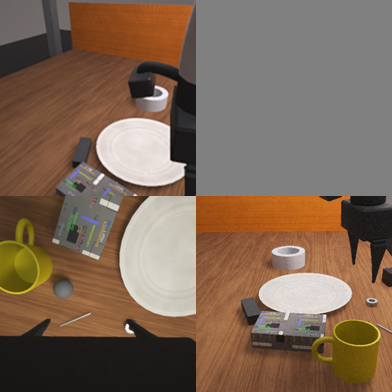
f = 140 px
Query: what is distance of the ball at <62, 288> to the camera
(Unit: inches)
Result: 9.4 in
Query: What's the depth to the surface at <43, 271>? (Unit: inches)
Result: 8.3 in
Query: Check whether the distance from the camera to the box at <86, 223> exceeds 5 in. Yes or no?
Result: Yes
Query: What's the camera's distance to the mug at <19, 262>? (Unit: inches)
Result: 10.0 in
